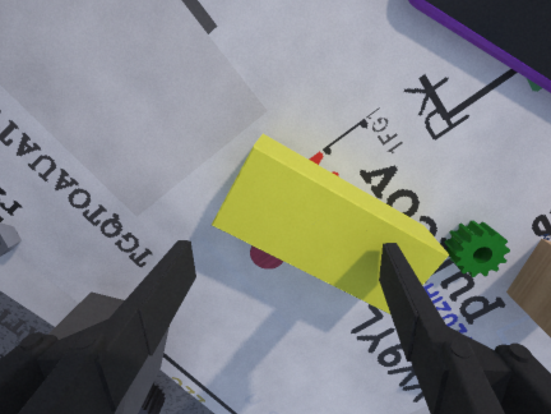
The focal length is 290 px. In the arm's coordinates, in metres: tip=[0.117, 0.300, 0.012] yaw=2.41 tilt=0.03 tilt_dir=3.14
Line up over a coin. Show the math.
Coin: at (264, 258)
Spot straight below the gripper: (286, 255)
Offset right in the picture ≈ -0.015 m
Offset up in the picture ≈ -0.021 m
Picture right, in the arm's axes = (cos(yaw), sin(yaw)) = (cos(2.41), sin(2.41)) = (-0.744, 0.668)
Picture up, in the arm's axes = (-sin(yaw), cos(yaw)) = (-0.668, -0.744)
Move = offset right * picture right + offset up * picture up = -0.015 * (-0.744, 0.668) + (-0.021) * (-0.668, -0.744) = (0.025, 0.006) m
Goal = tip + move = (0.117, 0.300) + (0.025, 0.006) = (0.142, 0.306) m
Distance to move = sqrt(0.025^2 + 0.006^2) = 0.026 m
Lined up before the move (within 0.02 m)? 0.026 >= 0.02, so no
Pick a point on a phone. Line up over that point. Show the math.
Phone: at (536, 12)
Spot straight below the gripper: (286, 255)
Offset right in the picture ≈ 0.108 m
Offset up in the picture ≈ 0.105 m
Picture right, in the arm's axes = (cos(yaw), sin(yaw)) = (cos(2.41), sin(2.41)) = (-0.744, 0.668)
Picture up, in the arm's axes = (-sin(yaw), cos(yaw)) = (-0.668, -0.744)
Move = offset right * picture right + offset up * picture up = 0.108 * (-0.744, 0.668) + 0.105 * (-0.668, -0.744) = (-0.150, -0.006) m
Goal = tip + move = (0.117, 0.300) + (-0.150, -0.006) = (-0.033, 0.294) m
Distance to move = sqrt((-0.150)^2 + (-0.006)^2) = 0.150 m
Lined up before the move (within 0.02 m)? 0.150 >= 0.02, so no
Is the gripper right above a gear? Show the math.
Gear: at (471, 242)
Spot straight below the gripper: (286, 255)
Offset right in the picture ≈ 0.097 m
Offset up in the picture ≈ -0.003 m
Picture right, in the arm's axes = (cos(yaw), sin(yaw)) = (cos(2.41), sin(2.41)) = (-0.744, 0.668)
Picture up, in the arm's axes = (-sin(yaw), cos(yaw)) = (-0.668, -0.744)
Move = offset right * picture right + offset up * picture up = 0.097 * (-0.744, 0.668) + (-0.003) * (-0.668, -0.744) = (-0.070, 0.067) m
Goal = tip + move = (0.117, 0.300) + (-0.070, 0.067) = (0.047, 0.367) m
Distance to move = sqrt((-0.070)^2 + 0.067^2) = 0.097 m
Lined up (within 0.02 m)? 0.097 >= 0.02, so no
